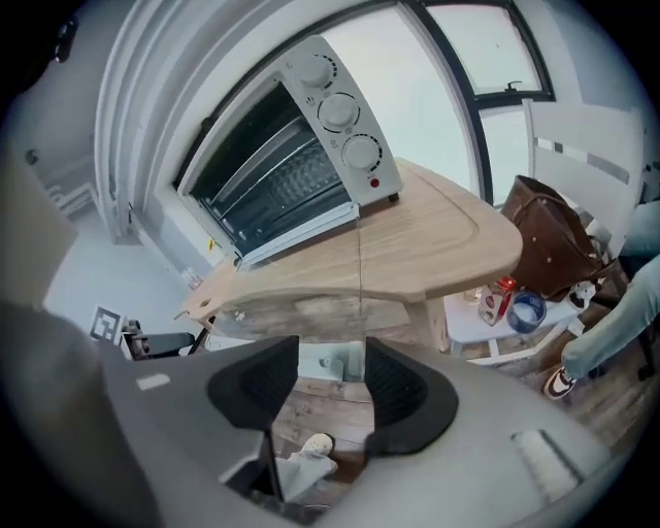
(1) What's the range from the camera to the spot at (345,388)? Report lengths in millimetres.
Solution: 672 mm.
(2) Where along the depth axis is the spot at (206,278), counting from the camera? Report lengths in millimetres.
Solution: 790 mm.
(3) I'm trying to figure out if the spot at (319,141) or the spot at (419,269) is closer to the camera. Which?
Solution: The spot at (419,269).
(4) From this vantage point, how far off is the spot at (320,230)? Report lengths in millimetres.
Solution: 250 mm.
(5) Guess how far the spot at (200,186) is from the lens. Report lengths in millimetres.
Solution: 269 mm.
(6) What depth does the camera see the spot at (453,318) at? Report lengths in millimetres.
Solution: 320 mm.
